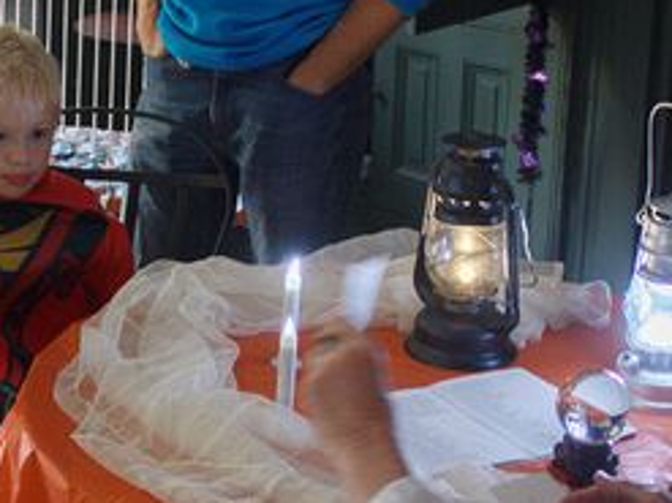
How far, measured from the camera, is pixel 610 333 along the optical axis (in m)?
2.02

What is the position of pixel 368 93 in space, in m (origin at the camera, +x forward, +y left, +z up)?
(2.69, -0.05, 0.26)

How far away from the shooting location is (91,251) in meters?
2.05

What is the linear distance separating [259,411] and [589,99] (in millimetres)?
2228

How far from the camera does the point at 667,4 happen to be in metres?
3.48

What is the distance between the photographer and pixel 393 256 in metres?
2.12

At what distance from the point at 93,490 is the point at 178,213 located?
3.58 feet

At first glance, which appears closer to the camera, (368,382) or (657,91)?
(368,382)

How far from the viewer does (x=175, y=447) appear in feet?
5.18

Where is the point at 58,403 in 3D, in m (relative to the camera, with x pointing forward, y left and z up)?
(1.67, 0.29, -0.16)

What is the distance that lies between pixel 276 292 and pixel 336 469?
1.77 ft

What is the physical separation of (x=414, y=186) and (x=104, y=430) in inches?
108

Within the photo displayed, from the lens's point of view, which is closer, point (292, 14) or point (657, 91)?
point (292, 14)

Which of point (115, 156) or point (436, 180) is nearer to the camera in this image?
point (436, 180)

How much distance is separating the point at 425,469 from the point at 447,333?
0.96 ft

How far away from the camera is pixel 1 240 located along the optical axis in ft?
6.57

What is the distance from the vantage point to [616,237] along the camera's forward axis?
3666 millimetres

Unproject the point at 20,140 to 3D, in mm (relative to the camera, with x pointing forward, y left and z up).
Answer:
(1988, 395, 140)

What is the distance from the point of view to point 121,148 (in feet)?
10.8

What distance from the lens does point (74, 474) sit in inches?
60.8

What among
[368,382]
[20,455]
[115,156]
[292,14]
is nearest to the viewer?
[368,382]

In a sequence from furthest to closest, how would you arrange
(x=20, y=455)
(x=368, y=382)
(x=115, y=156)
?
1. (x=115, y=156)
2. (x=20, y=455)
3. (x=368, y=382)

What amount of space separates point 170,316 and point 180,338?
0.05m
